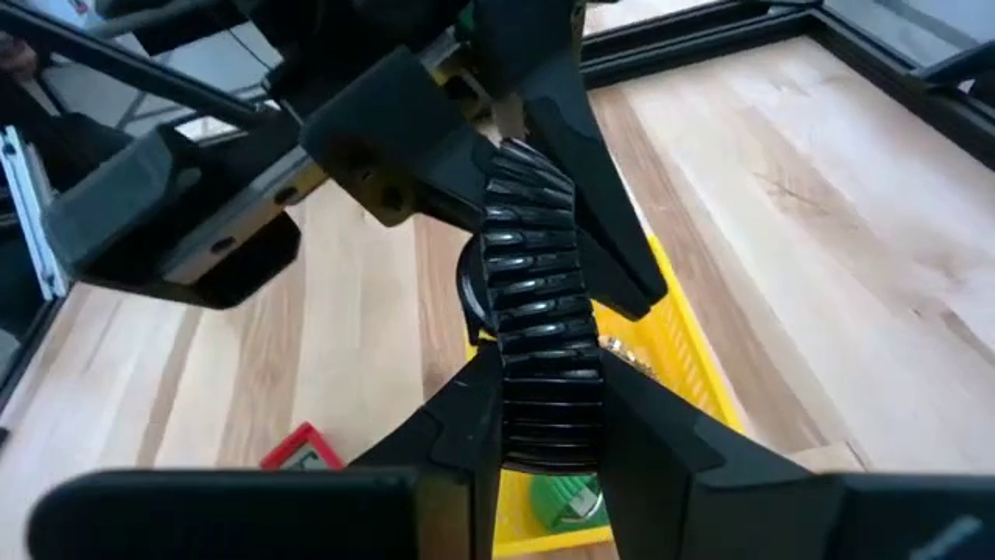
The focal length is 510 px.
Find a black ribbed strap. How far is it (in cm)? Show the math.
Pixel: (537, 294)
Opposite edges: (523, 141), (559, 472)
Size in the image = √((559 − 523)² + (472 − 141)²) = 333 px
Real size ≈ 6.6 cm
Depth = focal length × real size ÷ size in the image = 510 × 6.6 ÷ 333 = 10.1 cm
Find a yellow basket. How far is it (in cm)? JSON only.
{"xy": [664, 339], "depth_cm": 27.8}
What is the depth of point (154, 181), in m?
0.101
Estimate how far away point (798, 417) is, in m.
0.260
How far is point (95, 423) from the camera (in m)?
0.346
